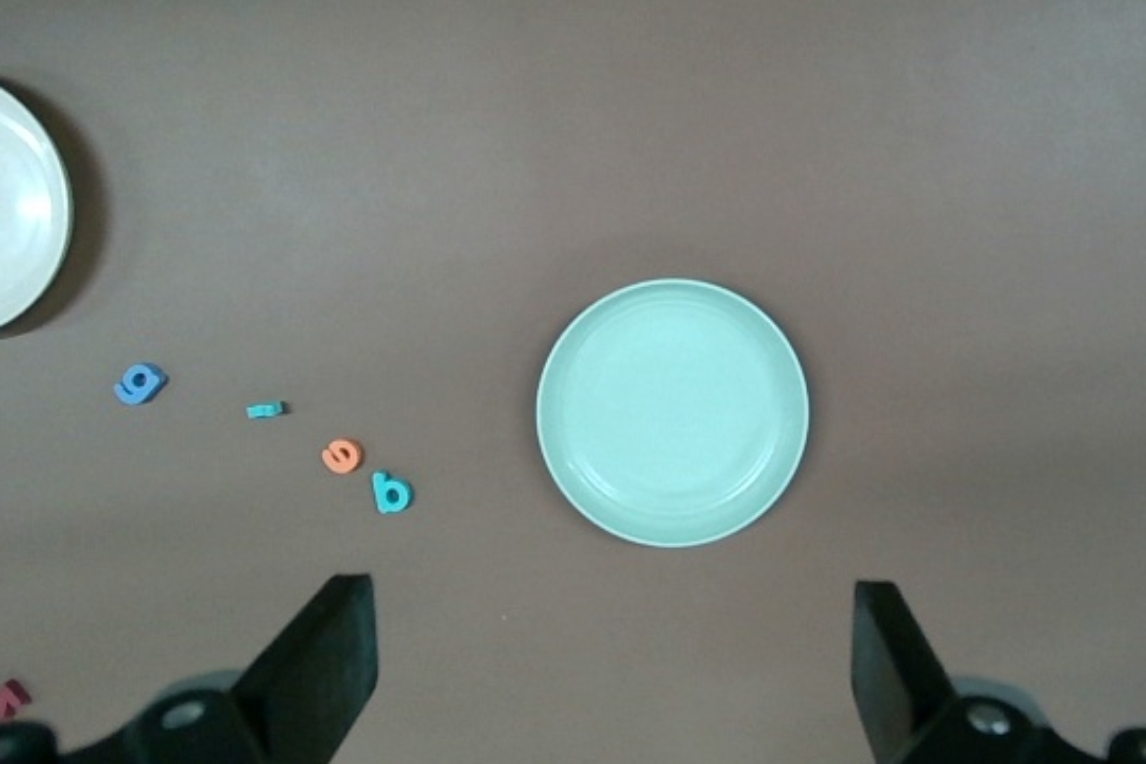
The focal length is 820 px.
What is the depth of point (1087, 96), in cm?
60.7
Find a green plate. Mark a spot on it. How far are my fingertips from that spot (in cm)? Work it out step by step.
Where the fingertips would meet: at (621, 599), depth ≈ 16.4 cm
Green plate: at (671, 412), depth ≈ 62.2 cm
Forward = object depth − fingertip depth = 62.2 − 16.4 = 45.8 cm
Right of the fingertips ≈ 0.8 cm
Down from the fingertips ≈ 2.5 cm
Total distance = √(forward² + right² + down²) = √(45.8² + 0.8² + 2.5²) = 45.9 cm
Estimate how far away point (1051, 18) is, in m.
0.60
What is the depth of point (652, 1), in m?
0.60
